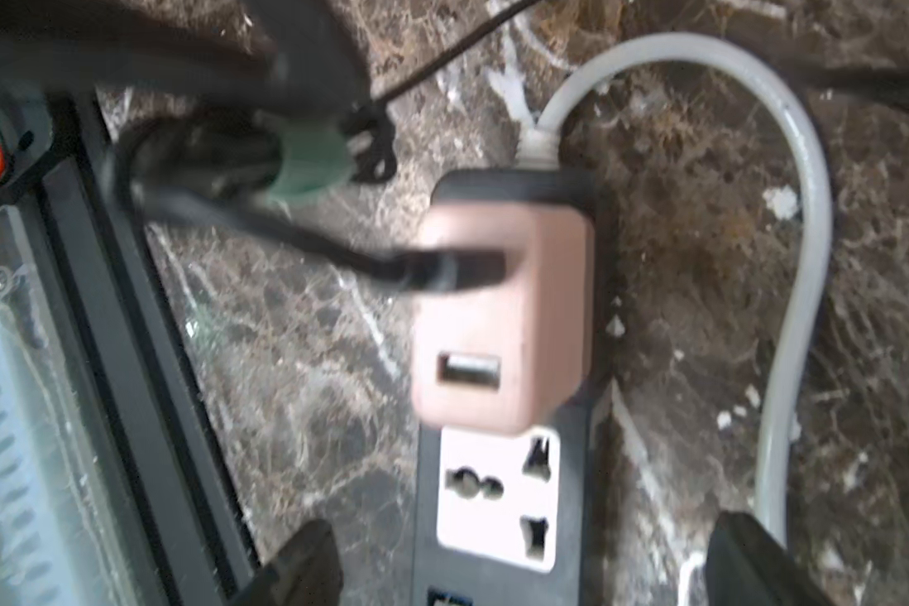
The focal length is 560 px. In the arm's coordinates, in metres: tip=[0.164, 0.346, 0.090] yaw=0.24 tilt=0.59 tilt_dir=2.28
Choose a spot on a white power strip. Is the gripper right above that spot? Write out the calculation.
White power strip: pixel (499, 485)
Spot straight below the gripper: (585, 452)
Error right in the picture ≈ -0.025 m
Error up in the picture ≈ -0.011 m
Picture right, in the arm's axes = (cos(yaw), sin(yaw)) = (cos(0.24), sin(0.24)) = (0.971, 0.238)
Picture up, in the arm's axes = (-sin(yaw), cos(yaw)) = (-0.238, 0.971)
Move = error right · picture right + error up · picture up = -0.025 · (0.971, 0.238) + (-0.011) · (-0.238, 0.971) = (-0.022, -0.017) m
New position = tip + move = (0.164, 0.346) + (-0.022, -0.017) = (0.142, 0.329) m
Distance to move = √((-0.022)² + (-0.017)²) = 0.028 m
Lined up (within 0.02 m)? 0.028 ≥ 0.02, so no
